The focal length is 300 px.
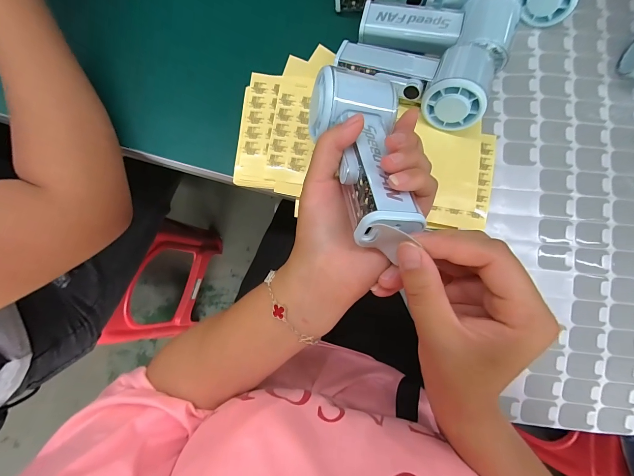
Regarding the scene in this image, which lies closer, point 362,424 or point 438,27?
point 362,424

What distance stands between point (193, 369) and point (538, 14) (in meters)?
0.49

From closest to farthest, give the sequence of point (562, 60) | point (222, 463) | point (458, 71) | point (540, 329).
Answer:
point (540, 329), point (222, 463), point (458, 71), point (562, 60)

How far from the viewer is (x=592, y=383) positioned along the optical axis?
0.980ft

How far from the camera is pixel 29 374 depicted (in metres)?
0.42

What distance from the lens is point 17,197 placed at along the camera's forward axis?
24.7 centimetres

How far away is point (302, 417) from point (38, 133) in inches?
12.72

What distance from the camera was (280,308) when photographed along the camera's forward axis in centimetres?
19.7

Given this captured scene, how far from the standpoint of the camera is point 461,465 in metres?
0.21

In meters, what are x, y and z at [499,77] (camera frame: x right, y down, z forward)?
(0.201, -0.176, 0.330)

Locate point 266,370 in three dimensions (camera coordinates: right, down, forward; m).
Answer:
(-0.039, 0.103, 0.234)

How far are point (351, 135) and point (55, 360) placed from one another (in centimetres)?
56.4

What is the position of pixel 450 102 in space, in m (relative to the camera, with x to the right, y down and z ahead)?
(0.125, -0.128, 0.281)

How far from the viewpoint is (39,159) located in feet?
0.85

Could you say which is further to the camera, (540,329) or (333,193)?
(333,193)

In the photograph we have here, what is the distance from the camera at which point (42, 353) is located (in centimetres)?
43.2

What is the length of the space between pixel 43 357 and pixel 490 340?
58.0 cm

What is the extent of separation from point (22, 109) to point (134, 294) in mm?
894

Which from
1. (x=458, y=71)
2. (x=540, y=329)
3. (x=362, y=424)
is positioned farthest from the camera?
(x=458, y=71)

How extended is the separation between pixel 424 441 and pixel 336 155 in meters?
0.22

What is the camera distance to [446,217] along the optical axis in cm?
30.4

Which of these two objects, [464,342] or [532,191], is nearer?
[464,342]

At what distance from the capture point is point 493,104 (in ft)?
1.07
